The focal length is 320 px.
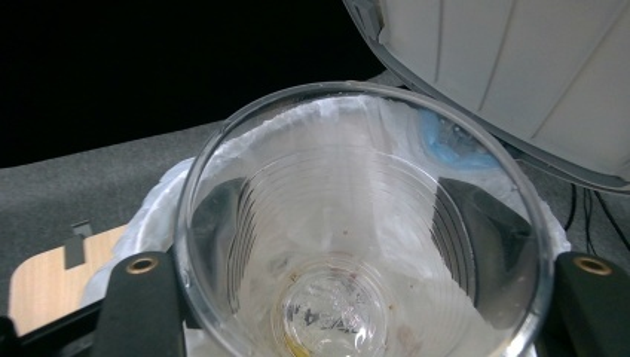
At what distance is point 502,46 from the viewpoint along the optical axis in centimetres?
14.8

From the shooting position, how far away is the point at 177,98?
3.321 feet

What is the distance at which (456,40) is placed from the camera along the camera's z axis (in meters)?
0.166

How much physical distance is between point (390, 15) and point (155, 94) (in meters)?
0.969

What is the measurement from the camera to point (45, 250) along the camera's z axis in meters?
1.039

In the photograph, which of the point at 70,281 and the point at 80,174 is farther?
the point at 80,174

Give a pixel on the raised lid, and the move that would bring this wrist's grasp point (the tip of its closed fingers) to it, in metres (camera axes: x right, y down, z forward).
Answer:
(507, 76), offset (0.086, -0.057, 0.046)

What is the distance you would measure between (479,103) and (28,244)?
1.365 meters

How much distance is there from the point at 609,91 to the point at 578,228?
1.445 meters

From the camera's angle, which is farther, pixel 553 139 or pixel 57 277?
pixel 57 277

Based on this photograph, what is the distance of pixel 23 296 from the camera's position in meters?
0.366

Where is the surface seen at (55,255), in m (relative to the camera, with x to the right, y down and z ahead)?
(-0.319, 0.095, 0.395)

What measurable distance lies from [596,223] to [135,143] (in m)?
1.864

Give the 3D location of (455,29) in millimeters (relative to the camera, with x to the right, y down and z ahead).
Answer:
(71, -75, 162)

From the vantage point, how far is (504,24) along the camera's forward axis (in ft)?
0.457

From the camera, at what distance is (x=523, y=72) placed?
5.88 inches

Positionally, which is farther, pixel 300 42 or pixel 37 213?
pixel 37 213

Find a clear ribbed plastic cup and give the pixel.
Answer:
(357, 223)

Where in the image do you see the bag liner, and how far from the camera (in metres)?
[150, 223], 0.160 metres

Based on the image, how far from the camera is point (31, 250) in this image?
103.6 cm
